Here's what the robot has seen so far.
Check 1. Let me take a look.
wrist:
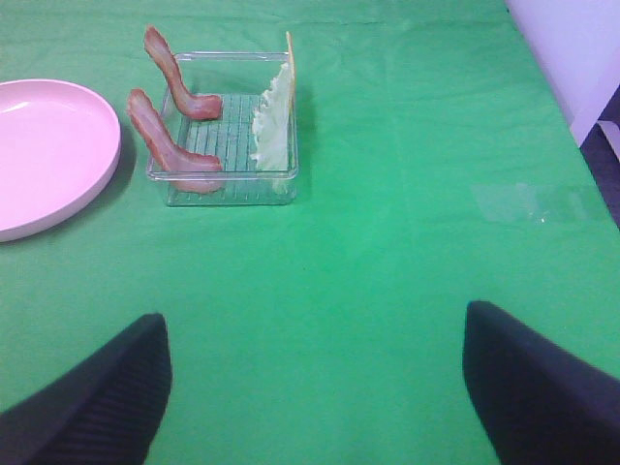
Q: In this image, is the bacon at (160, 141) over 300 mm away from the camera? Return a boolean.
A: true
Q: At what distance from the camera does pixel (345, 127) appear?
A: 538 mm
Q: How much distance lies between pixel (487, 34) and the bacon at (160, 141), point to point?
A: 481 mm
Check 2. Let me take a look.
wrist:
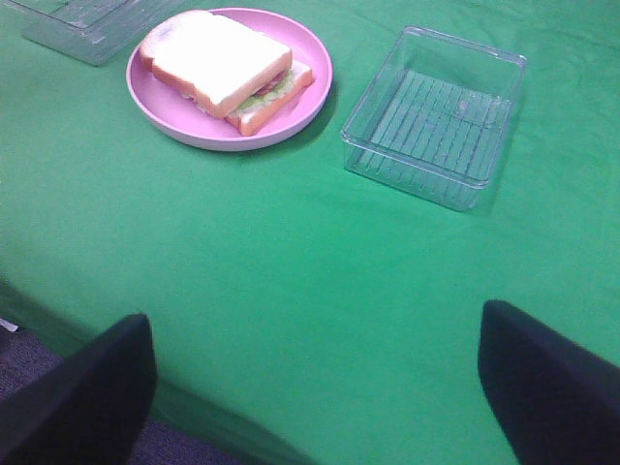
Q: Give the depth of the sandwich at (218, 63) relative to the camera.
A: 489 mm
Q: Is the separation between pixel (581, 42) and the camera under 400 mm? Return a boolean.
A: false
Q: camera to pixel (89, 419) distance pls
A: 88 mm
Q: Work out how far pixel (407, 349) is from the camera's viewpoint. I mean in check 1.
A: 375 mm
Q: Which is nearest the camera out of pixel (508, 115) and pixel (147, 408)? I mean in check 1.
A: pixel (147, 408)
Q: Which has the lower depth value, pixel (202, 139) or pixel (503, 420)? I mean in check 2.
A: pixel (503, 420)
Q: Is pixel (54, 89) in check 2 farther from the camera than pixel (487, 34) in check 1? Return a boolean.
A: false
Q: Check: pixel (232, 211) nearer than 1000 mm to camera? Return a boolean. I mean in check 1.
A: true
